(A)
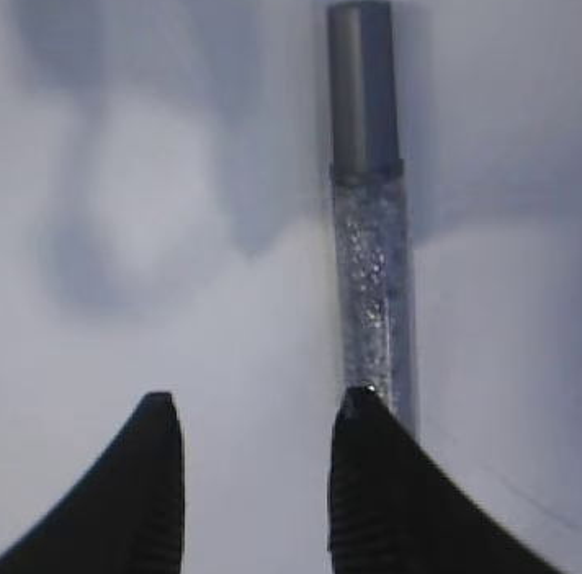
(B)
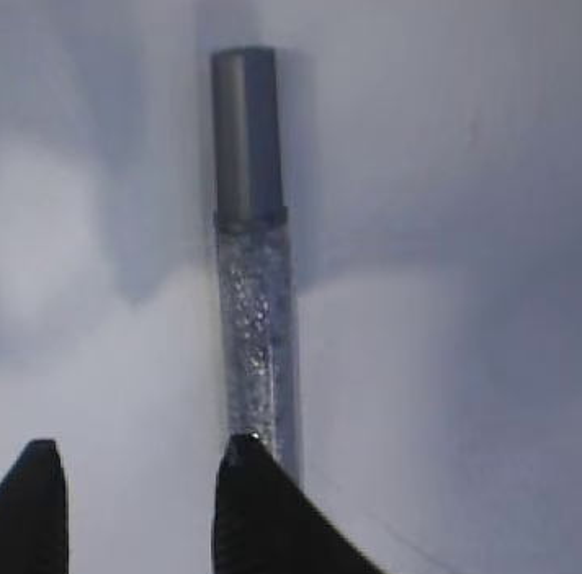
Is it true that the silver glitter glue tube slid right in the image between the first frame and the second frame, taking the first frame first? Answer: No.
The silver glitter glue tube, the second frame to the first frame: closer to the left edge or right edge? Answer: Right edge.
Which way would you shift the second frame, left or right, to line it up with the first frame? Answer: Right.
